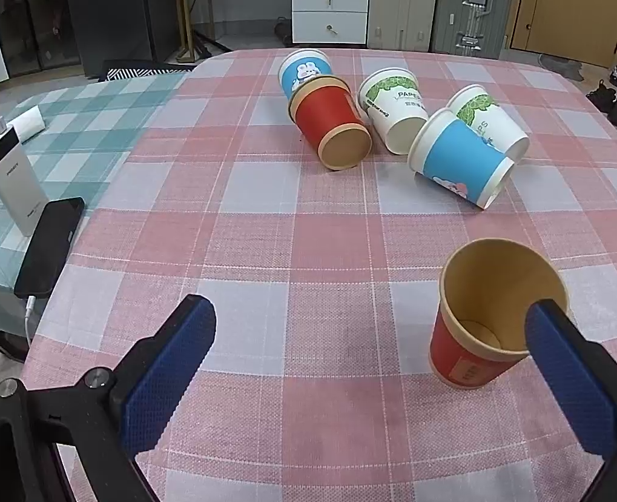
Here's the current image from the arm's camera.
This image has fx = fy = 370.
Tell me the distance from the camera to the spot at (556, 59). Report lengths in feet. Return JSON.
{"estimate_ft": 6.7}
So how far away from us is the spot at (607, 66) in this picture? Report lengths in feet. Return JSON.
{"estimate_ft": 6.8}
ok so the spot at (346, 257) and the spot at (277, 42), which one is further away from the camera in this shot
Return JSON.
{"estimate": "spot at (277, 42)"}
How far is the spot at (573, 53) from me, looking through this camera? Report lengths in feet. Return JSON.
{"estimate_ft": 6.7}
